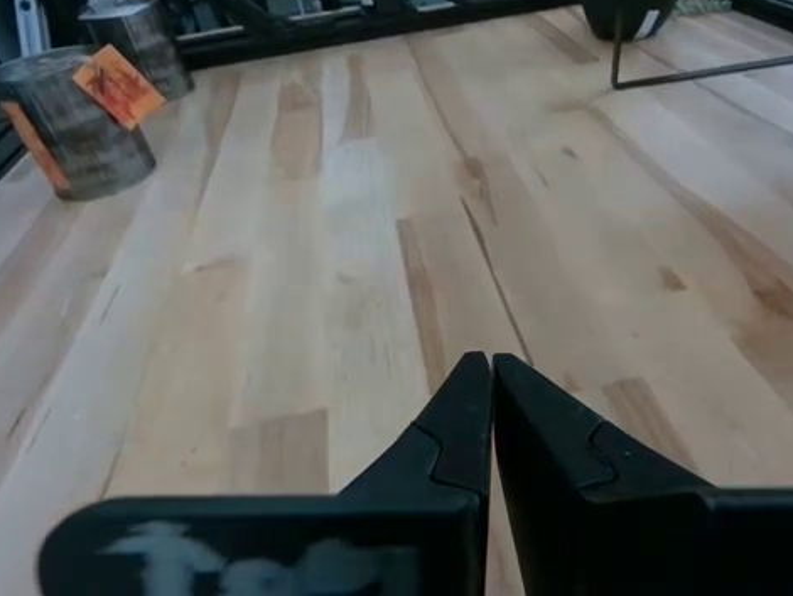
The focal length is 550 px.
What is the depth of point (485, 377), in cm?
9.2
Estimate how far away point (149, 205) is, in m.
0.393
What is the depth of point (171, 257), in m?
0.338
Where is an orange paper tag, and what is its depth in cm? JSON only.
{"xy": [107, 78], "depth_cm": 38.0}
